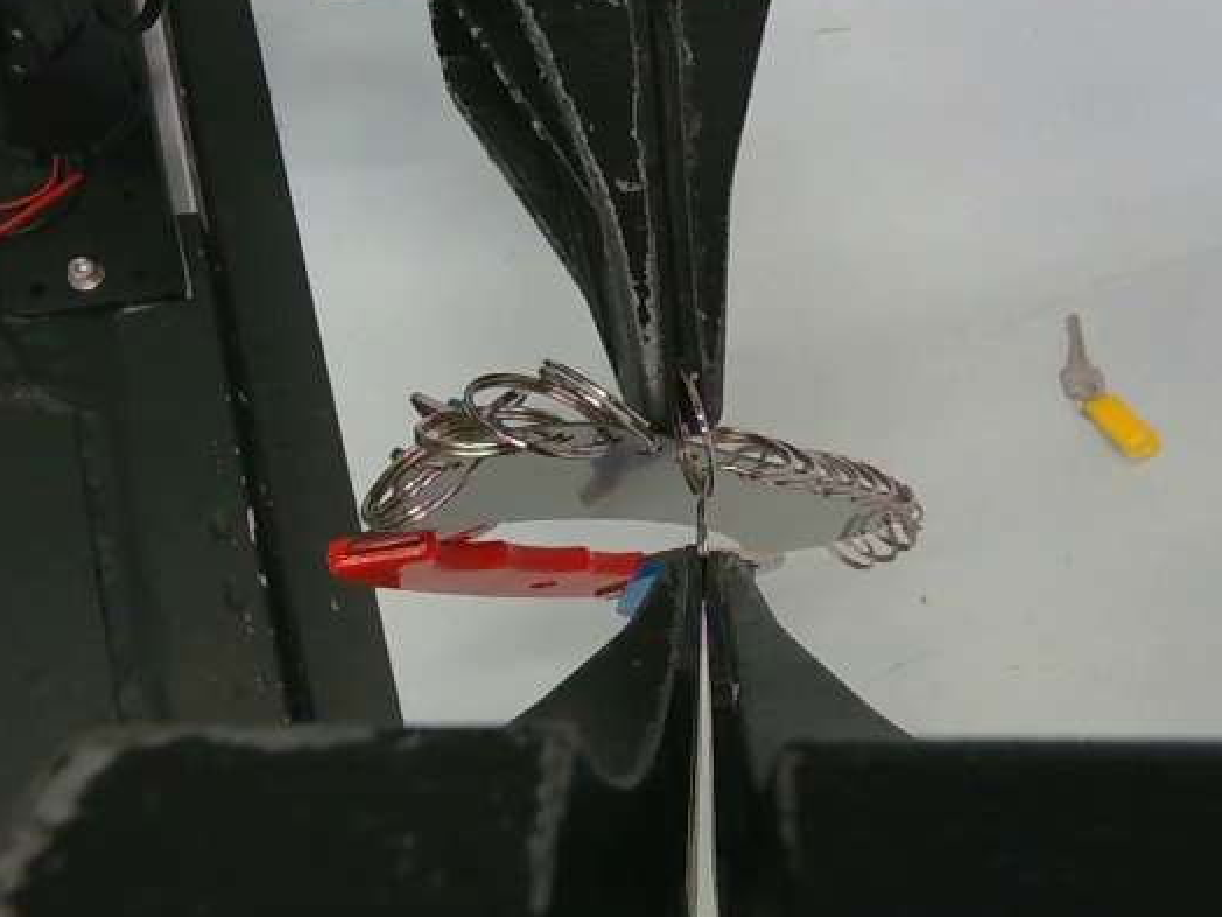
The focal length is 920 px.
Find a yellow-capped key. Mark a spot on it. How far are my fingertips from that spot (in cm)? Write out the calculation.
Where the fingertips would meet: at (705, 566), depth ~ 14.9 cm
Yellow-capped key: at (1083, 381), depth ~ 50.4 cm
Forward = object depth - fingertip depth = 50.4 - 14.9 = 35.5 cm
Right of the fingertips ~ 20.7 cm
Down from the fingertips ~ -6.2 cm
Total distance = sqrt(forward**2 + right**2 + down**2) = sqrt(35.5**2 + 20.7**2 + (-6.2)**2) = 41.6 cm
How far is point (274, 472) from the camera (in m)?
0.394
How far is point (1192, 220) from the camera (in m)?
0.560
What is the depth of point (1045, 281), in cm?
51.9
